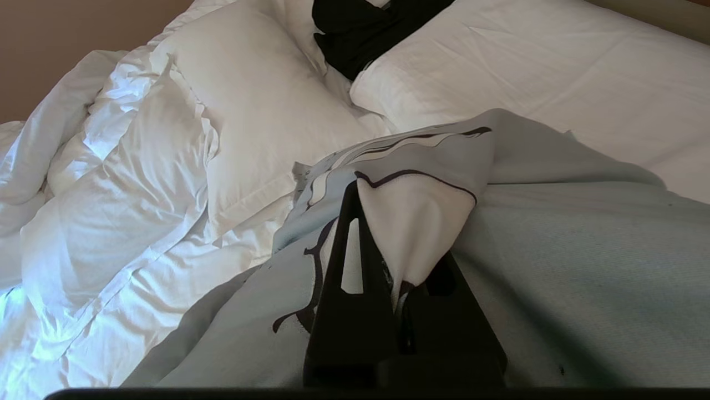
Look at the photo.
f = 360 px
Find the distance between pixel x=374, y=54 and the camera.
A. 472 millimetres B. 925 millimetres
B
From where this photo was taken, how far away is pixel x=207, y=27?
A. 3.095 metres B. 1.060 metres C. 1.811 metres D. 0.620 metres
B
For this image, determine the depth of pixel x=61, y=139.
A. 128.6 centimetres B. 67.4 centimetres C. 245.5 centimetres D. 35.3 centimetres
A
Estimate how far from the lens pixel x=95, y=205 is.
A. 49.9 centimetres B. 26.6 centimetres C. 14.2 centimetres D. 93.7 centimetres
D
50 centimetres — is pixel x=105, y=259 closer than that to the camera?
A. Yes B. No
B
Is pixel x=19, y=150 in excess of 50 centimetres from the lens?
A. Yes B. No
A
